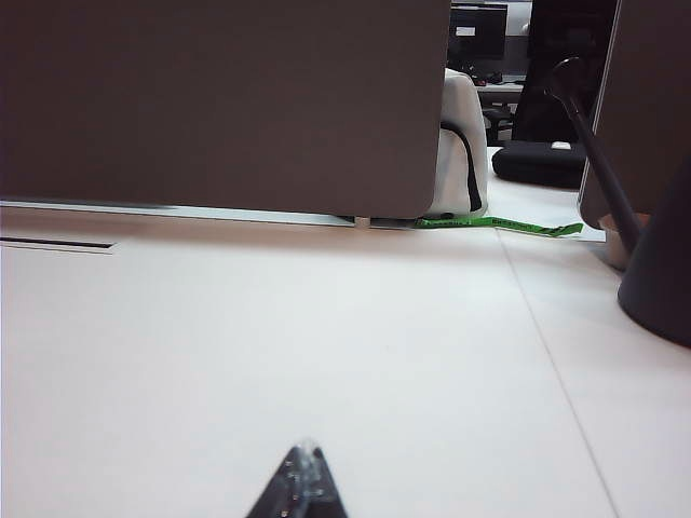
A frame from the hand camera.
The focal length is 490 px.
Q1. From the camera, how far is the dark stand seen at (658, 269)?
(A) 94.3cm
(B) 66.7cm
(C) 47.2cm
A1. (C)

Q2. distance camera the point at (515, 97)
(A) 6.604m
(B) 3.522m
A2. (B)

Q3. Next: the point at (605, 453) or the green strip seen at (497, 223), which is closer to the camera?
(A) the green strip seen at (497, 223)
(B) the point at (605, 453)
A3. (B)

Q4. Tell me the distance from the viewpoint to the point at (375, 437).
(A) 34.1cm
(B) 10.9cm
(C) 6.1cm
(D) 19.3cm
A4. (A)

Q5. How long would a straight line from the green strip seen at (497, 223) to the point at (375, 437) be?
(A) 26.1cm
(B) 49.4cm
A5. (B)

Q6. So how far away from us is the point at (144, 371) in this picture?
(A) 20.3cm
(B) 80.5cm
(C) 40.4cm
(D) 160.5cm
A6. (C)

